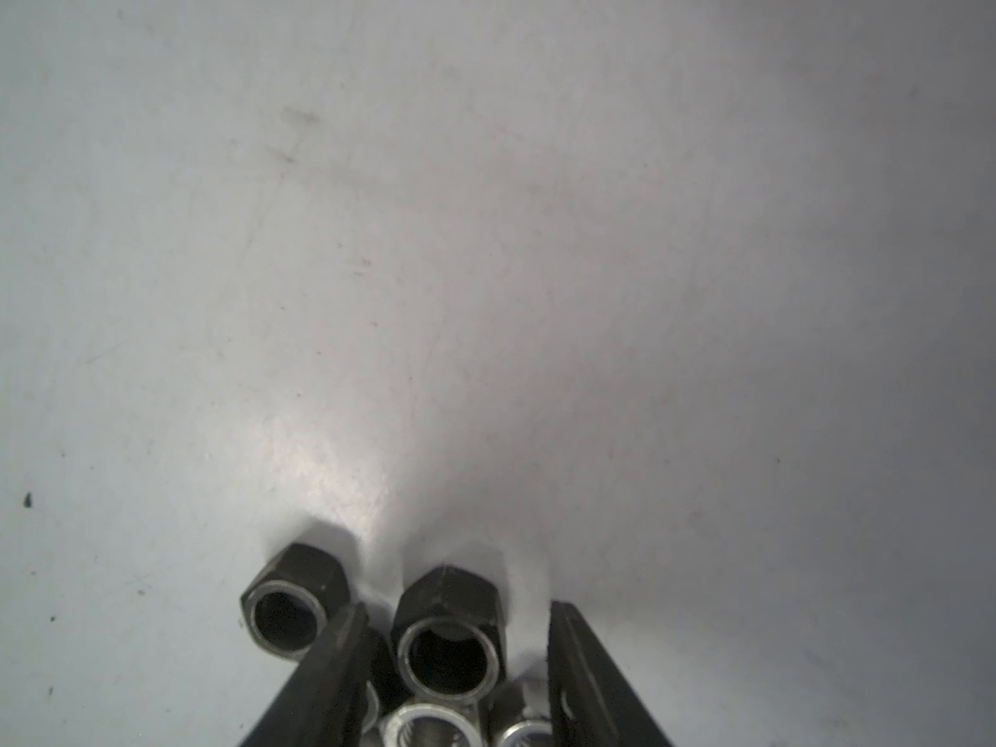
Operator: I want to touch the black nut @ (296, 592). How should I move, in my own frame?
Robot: 0.036 meters to the left; 0.010 meters up; 0.001 meters forward
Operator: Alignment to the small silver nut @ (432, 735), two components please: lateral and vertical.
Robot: 0.008 meters to the left; 0.029 meters down
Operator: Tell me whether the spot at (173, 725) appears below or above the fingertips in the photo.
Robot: below
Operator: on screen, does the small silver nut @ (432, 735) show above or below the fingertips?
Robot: below
